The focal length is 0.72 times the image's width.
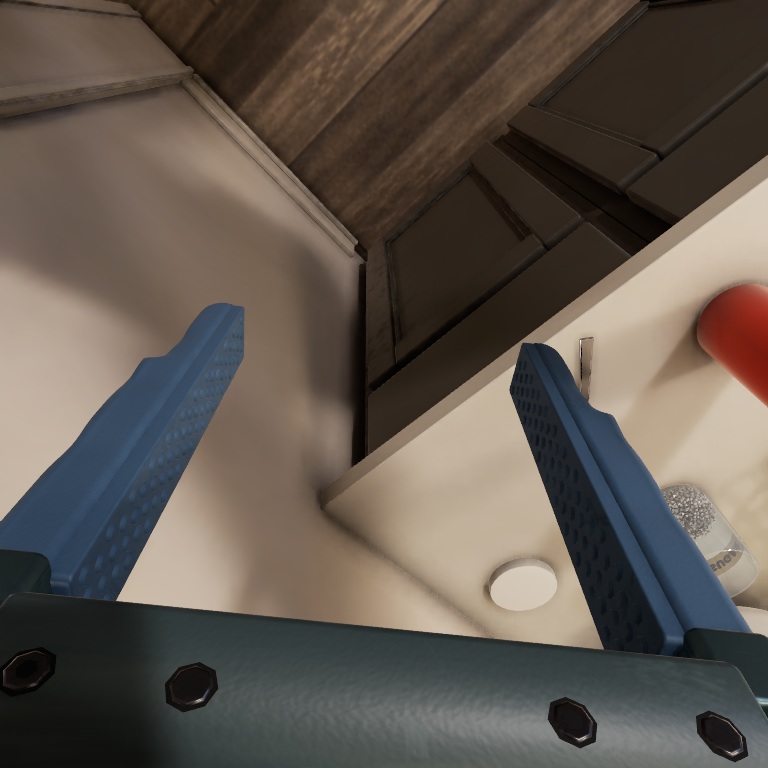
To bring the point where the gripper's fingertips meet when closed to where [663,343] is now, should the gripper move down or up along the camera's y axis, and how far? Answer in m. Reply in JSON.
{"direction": "up", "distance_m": 0.025}

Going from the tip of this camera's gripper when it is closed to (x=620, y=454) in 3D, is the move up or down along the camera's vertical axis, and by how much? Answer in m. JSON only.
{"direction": "down", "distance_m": 0.025}

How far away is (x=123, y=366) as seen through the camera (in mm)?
487

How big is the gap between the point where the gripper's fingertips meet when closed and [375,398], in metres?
0.549

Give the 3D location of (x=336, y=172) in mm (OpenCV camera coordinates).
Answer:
(-108, -481, 1280)

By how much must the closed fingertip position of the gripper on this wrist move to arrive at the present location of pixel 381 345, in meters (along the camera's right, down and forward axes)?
(-0.003, -0.046, 0.654)

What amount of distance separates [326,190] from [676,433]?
0.996m

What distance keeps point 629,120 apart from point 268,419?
23.96 inches

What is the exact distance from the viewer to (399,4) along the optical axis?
1.119 meters

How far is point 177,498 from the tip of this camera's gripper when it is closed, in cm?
33.3

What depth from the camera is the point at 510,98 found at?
121.1 cm

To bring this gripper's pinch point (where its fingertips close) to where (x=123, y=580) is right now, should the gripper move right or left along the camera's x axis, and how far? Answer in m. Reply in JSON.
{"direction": "left", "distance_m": 0.042}

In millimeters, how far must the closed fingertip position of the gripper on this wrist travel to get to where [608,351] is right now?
381

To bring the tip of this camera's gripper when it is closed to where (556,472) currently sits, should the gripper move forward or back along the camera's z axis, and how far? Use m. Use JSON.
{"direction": "back", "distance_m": 0.043}

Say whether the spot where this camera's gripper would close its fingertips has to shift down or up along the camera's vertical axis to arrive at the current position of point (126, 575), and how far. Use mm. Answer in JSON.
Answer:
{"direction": "down", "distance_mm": 42}

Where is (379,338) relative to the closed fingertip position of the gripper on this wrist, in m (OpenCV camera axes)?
(-0.006, -0.058, 0.678)

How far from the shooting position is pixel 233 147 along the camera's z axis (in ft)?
3.706

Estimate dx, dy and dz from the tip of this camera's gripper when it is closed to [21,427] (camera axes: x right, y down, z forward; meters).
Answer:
(-0.240, 0.039, 0.206)

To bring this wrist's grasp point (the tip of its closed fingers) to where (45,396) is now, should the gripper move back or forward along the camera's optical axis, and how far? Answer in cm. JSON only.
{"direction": "forward", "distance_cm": 23.7}

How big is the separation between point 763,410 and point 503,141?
803 mm
